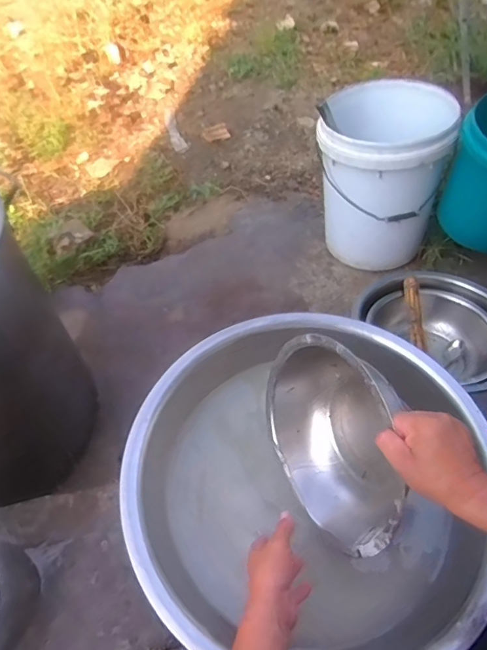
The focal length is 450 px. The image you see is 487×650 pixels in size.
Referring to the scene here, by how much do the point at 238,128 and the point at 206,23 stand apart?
958 millimetres

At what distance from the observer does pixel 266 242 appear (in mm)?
1293

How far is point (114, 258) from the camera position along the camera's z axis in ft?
4.114

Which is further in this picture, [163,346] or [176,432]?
[163,346]

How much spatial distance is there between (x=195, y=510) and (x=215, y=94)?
170.7 cm

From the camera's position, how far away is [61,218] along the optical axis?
1342 mm

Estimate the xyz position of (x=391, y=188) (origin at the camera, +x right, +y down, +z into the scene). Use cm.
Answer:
(32.9, -30.2, 98.5)

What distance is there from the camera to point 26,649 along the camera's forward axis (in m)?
0.604

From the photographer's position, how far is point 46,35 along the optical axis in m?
2.133

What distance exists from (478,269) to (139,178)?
1067 millimetres

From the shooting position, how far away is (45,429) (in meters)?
0.765

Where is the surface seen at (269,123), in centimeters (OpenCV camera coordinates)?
(9.8, -76.0, 169.7)

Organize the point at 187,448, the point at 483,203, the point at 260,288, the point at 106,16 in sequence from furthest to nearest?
the point at 106,16
the point at 260,288
the point at 483,203
the point at 187,448

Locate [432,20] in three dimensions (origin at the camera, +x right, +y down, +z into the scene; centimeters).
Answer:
(89.8, -144.4, 212.4)

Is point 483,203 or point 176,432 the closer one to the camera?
point 176,432

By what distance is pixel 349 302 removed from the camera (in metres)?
1.125

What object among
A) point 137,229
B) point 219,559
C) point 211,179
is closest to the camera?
point 219,559

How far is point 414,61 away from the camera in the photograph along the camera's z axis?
1.848 meters

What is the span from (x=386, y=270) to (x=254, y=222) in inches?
16.29

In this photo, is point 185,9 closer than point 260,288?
No

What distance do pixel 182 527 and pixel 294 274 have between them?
29.31 inches

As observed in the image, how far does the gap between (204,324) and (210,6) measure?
6.840 ft

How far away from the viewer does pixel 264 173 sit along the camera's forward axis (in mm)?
1511
